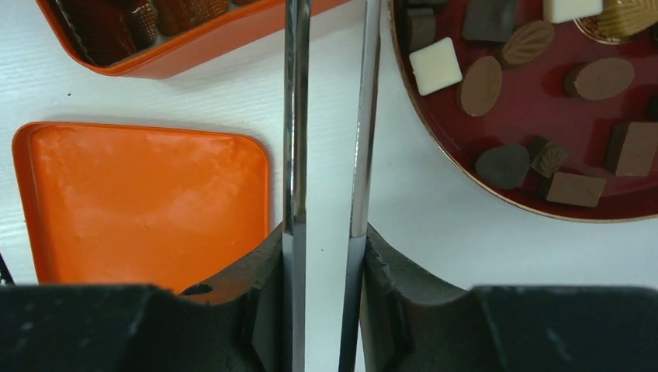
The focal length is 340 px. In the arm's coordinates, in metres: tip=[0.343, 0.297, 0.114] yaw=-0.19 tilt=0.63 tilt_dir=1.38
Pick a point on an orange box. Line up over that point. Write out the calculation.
Orange box: at (257, 19)
Where the gripper would land: (325, 173)
Error right in the picture ≈ -0.036 m
Error up in the picture ≈ 0.097 m
Picture right, in the arm's axes = (cos(yaw), sin(yaw)) = (cos(-0.19), sin(-0.19)) = (0.982, -0.189)
Picture up, in the arm's axes = (-sin(yaw), cos(yaw)) = (0.189, 0.982)
Move = error right × picture right + error up × picture up = -0.036 × (0.982, -0.189) + 0.097 × (0.189, 0.982) = (-0.017, 0.102) m
Goal = tip + move = (0.343, 0.297) + (-0.017, 0.102) = (0.326, 0.399) m
Length of the move = √((-0.017)² + 0.102²) = 0.103 m
Lined up before moving (within 0.02 m)? 0.103 ≥ 0.02, so no
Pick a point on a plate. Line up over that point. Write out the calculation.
Plate: at (535, 110)
Where the gripper would land: (325, 173)
Error right in the picture ≈ 0.143 m
Error up in the picture ≈ 0.047 m
Picture right, in the arm's axes = (cos(yaw), sin(yaw)) = (cos(-0.19), sin(-0.19)) = (0.982, -0.189)
Picture up, in the arm's axes = (-sin(yaw), cos(yaw)) = (0.189, 0.982)
Move = error right × picture right + error up × picture up = 0.143 × (0.982, -0.189) + 0.047 × (0.189, 0.982) = (0.149, 0.019) m
Goal = tip + move = (0.343, 0.297) + (0.149, 0.019) = (0.492, 0.316) m
Length of the move = √(0.149² + 0.019²) = 0.150 m
Lined up before moving (within 0.02 m)? 0.150 ≥ 0.02, so no
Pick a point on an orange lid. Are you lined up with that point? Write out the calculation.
Orange lid: at (144, 197)
Where the gripper would land: (325, 173)
Error right in the picture ≈ -0.138 m
Error up in the picture ≈ -0.017 m
Picture right, in the arm's axes = (cos(yaw), sin(yaw)) = (cos(-0.19), sin(-0.19)) = (0.982, -0.189)
Picture up, in the arm's axes = (-sin(yaw), cos(yaw)) = (0.189, 0.982)
Move = error right × picture right + error up × picture up = -0.138 × (0.982, -0.189) + (-0.017) × (0.189, 0.982) = (-0.139, 0.009) m
Goal = tip + move = (0.343, 0.297) + (-0.139, 0.009) = (0.204, 0.306) m
Length of the move = √((-0.139)² + 0.009²) = 0.139 m
Lined up (within 0.02 m)? 0.139 ≥ 0.02, so no
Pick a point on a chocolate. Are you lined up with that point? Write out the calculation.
Chocolate: at (478, 92)
Where the gripper would land: (325, 173)
Error right in the picture ≈ 0.098 m
Error up in the picture ≈ 0.059 m
Picture right, in the arm's axes = (cos(yaw), sin(yaw)) = (cos(-0.19), sin(-0.19)) = (0.982, -0.189)
Picture up, in the arm's axes = (-sin(yaw), cos(yaw)) = (0.189, 0.982)
Move = error right × picture right + error up × picture up = 0.098 × (0.982, -0.189) + 0.059 × (0.189, 0.982) = (0.107, 0.039) m
Goal = tip + move = (0.343, 0.297) + (0.107, 0.039) = (0.450, 0.336) m
Length of the move = √(0.107² + 0.039²) = 0.114 m
Lined up (within 0.02 m)? 0.114 ≥ 0.02, so no
